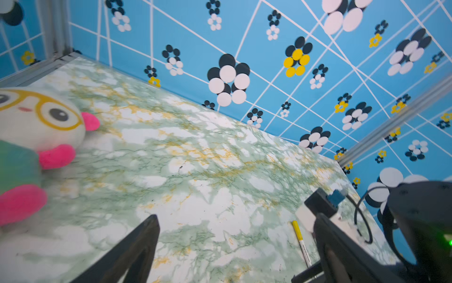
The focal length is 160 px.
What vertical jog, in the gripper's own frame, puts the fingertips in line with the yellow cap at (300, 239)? You'd move 30.2 cm down.
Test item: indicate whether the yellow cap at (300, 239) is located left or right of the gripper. For the yellow cap at (300, 239), it's right.
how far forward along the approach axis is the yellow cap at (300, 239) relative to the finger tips It's 17.0 cm.
